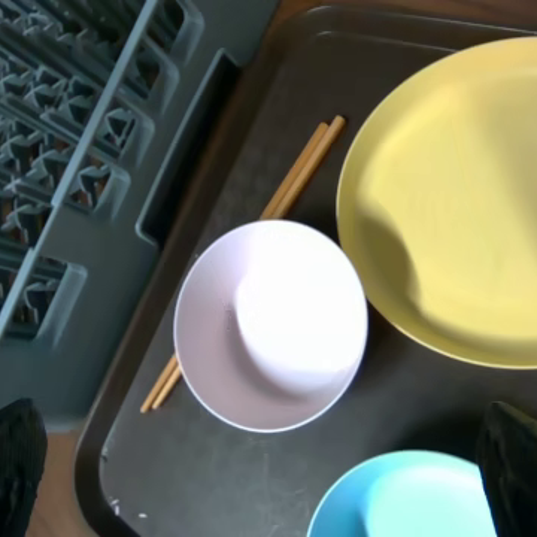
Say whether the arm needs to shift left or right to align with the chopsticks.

right

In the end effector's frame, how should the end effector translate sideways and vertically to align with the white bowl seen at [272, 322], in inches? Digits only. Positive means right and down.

[0.4, 3.8]

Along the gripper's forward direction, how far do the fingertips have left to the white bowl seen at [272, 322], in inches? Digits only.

8.1

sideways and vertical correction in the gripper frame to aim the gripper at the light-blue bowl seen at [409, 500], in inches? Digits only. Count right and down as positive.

[3.3, 6.1]

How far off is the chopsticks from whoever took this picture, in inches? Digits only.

13.2

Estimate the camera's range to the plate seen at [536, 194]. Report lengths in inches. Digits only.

10.6

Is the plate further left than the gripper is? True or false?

false

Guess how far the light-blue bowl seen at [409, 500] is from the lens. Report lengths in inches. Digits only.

10.4

